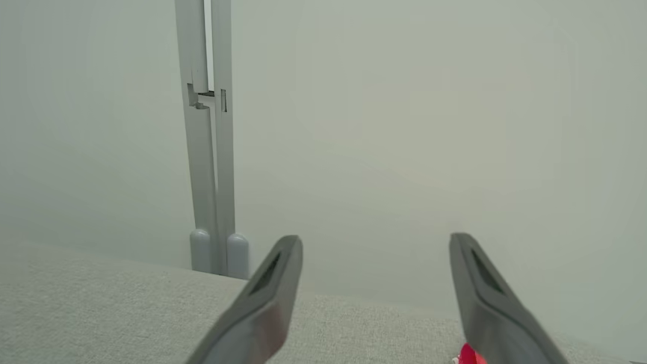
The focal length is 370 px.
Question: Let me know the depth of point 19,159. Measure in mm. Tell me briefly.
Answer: From the lens, point 19,159 is about 728 millimetres away.

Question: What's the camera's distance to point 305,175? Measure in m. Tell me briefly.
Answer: Point 305,175 lies at roughly 0.647 metres from the camera.

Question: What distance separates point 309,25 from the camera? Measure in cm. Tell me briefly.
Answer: The camera sees point 309,25 at a depth of 56.2 centimetres.

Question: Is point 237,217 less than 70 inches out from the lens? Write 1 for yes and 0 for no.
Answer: 1

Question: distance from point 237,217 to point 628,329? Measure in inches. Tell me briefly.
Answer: From point 237,217 to point 628,329 it is 31.7 inches.

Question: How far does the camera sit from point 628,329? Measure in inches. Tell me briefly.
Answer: Point 628,329 appears at a camera distance of 25.6 inches.

